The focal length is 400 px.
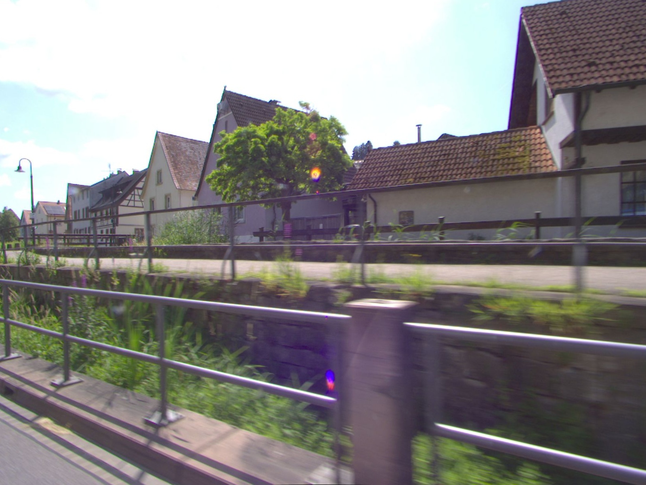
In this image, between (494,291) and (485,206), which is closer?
(494,291)

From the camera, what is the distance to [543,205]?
12013 mm

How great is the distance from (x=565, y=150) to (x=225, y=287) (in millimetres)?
10374

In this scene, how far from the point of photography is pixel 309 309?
171 inches

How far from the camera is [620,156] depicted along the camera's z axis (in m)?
10.7

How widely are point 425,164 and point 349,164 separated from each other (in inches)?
153

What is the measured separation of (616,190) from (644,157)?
1003mm

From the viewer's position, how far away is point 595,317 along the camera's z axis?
2.76 meters

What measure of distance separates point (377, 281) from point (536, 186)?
32.9 ft

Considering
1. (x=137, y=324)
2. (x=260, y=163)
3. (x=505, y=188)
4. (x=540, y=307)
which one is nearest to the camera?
(x=540, y=307)

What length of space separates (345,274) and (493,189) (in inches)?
391

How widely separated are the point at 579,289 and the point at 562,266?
267 centimetres

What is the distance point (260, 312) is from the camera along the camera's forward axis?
474 centimetres

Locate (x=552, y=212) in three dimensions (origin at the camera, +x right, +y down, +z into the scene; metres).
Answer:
(6.83, -0.84, 11.89)

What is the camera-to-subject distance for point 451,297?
345 centimetres

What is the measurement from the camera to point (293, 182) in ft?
53.8

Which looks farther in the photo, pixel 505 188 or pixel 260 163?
pixel 260 163

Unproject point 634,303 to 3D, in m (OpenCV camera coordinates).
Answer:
(2.17, 0.41, 2.79)

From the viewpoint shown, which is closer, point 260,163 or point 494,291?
point 494,291

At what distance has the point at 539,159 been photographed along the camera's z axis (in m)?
12.0

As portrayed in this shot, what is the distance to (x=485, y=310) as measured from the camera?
3.29 meters

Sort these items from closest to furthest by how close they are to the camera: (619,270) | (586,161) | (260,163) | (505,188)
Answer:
(619,270) < (586,161) < (505,188) < (260,163)

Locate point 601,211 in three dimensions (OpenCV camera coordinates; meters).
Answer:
(7.50, -0.79, 10.81)
